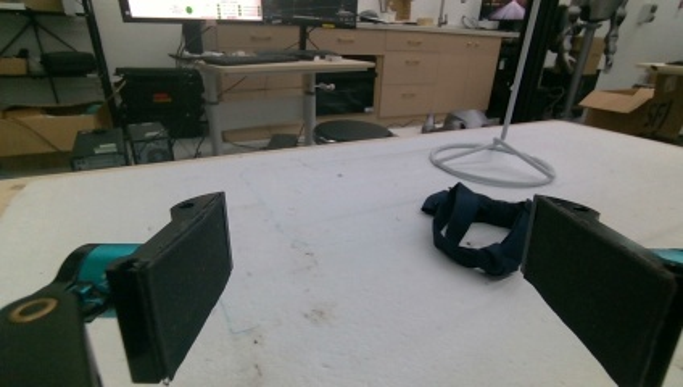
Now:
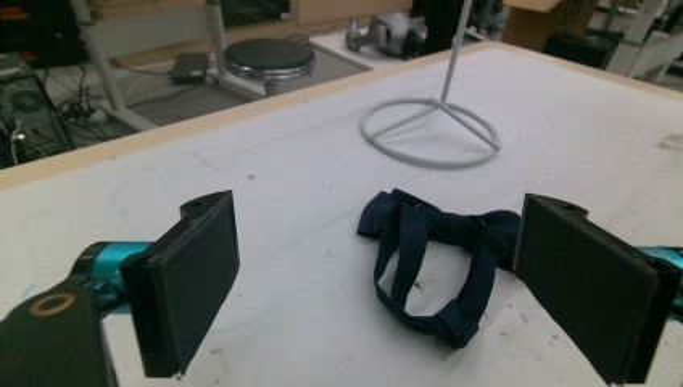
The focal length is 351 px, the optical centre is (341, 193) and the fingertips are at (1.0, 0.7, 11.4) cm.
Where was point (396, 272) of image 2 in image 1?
[450, 224]
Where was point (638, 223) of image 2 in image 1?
out of view
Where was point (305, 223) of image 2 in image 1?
[380, 202]
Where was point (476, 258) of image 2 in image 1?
[515, 227]
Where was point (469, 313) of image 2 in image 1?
[510, 255]
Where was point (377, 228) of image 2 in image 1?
[438, 202]
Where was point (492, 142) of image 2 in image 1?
[547, 172]
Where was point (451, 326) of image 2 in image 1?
[494, 254]
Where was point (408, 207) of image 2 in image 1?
[463, 188]
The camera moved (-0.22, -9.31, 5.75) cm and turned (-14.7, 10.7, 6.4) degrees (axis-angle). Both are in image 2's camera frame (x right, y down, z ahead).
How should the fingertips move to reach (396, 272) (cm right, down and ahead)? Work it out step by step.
Same point in image 1: (450, 224)
Lens distortion: small
Corrected for the turn = (450, 224) rotated by (14.7, -10.7, -6.4) degrees = (380, 125)
Parallax in y = 125 - 272 = -147 px
Pixels from centre = 125 - 193 = -68 px
Depth = (focal length · move down - pixels from centre · move ahead) / parallax = (351 · (-9.31) - (-68) · 5.75) / (-147) = (-3267.81 - (-391)) / (-147) = -2876.81 / (-147) = 19.6 cm
Right of the camera = (x - centre x) · depth / focal length = (396 - 341) · 19.6 / 351 = 3.1 cm
Down from the camera = (y - centre y) · depth / focal length = (272 - 193) · 19.6 / 351 = 4.4 cm
Offset = (right, down, depth) - fingertips = (3.1, 4.4, 19.6) - (1.0, 0.7, 11.4) = (2.1, 3.7, 8.2) cm
Between the fingers? no
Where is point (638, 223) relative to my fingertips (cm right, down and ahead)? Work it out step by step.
Same point in image 1: out of view, so can't triangulate
Depth ≈ 26.1 cm
Right of the camera ≈ 22.3 cm
Down from the camera ≈ 2.2 cm
Offset = (right, down, depth) - fingertips = (22.3, 2.2, 26.1) - (1.0, 0.7, 11.4) = (21.3, 1.5, 14.7) cm
Between the fingers? no
